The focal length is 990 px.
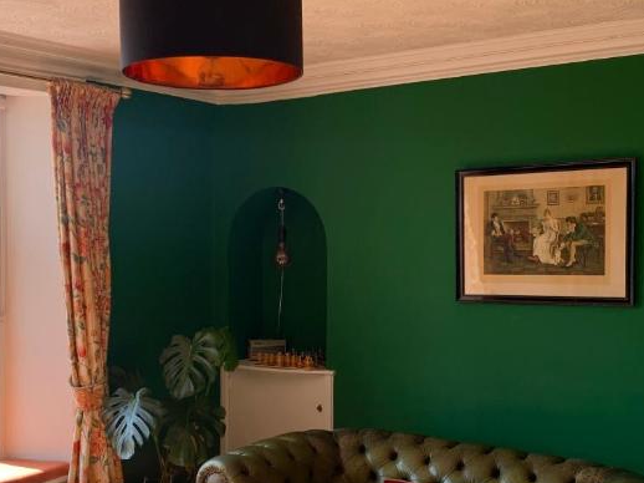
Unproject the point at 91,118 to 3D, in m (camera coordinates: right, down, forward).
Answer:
(-1.17, -0.62, 5.07)

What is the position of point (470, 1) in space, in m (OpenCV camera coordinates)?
(0.59, -0.95, 4.05)

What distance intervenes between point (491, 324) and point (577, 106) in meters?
1.11

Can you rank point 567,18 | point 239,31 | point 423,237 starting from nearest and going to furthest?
point 239,31, point 567,18, point 423,237

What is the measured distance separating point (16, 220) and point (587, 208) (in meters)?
2.86

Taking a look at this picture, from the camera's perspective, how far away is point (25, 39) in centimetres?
474

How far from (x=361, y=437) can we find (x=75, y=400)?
149 centimetres

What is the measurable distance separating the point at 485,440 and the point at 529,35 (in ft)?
6.41

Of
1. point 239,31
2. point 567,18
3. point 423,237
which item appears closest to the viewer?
point 239,31

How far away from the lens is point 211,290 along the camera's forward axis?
5972mm

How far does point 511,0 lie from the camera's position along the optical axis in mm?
4031

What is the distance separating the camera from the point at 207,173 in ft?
19.6

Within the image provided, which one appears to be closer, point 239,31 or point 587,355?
point 239,31

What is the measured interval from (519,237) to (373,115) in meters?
1.08

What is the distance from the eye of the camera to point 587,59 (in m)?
4.63

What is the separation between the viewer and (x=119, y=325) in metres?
5.39

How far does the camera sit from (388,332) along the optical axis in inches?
207

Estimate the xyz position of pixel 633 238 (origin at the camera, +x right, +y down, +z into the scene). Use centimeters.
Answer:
(139, -1, 446)

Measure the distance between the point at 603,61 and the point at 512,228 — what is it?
86 centimetres

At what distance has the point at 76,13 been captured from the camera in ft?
13.7

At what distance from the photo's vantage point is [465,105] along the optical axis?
5.01 meters

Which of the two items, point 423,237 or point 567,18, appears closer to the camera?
point 567,18

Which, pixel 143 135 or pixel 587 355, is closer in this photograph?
pixel 587 355
